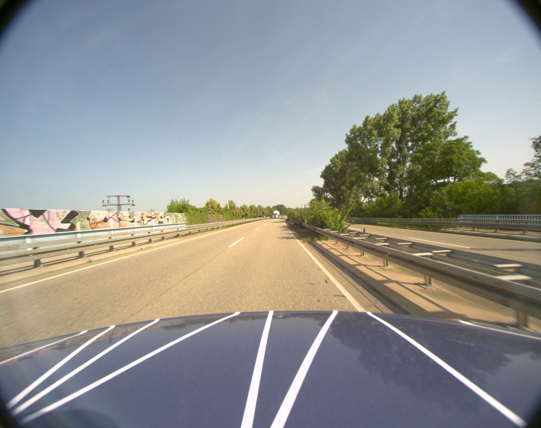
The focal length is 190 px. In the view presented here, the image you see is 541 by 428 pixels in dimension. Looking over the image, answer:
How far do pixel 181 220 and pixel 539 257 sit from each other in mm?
24163

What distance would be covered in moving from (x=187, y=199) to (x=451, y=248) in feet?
82.2

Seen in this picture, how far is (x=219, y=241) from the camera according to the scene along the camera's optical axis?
12610 mm

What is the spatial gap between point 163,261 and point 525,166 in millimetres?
30897

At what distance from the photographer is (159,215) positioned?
1685 cm

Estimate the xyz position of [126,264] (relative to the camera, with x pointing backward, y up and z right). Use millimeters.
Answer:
(-6941, -1780, -5297)

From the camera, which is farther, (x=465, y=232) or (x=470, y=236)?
(x=465, y=232)

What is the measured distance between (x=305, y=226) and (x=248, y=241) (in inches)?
234

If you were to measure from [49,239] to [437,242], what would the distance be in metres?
20.2

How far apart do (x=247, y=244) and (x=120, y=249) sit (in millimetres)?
6732

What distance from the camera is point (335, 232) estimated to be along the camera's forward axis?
435 inches

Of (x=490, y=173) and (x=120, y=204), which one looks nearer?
(x=490, y=173)

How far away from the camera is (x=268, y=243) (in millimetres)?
11345

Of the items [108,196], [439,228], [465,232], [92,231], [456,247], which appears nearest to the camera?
[456,247]

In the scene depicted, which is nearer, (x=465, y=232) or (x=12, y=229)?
(x=12, y=229)

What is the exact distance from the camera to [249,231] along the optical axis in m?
20.4

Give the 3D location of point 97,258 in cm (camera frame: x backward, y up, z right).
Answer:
(-790, -175, -724)

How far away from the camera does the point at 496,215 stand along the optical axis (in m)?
14.9

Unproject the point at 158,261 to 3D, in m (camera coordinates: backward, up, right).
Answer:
(-7.27, -1.75, -4.32)

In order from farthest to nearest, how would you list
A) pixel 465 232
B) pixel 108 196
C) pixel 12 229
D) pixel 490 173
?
pixel 108 196, pixel 490 173, pixel 465 232, pixel 12 229

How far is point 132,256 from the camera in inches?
329

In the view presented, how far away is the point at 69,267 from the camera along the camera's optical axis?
6467 mm

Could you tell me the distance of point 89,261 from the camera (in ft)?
23.8
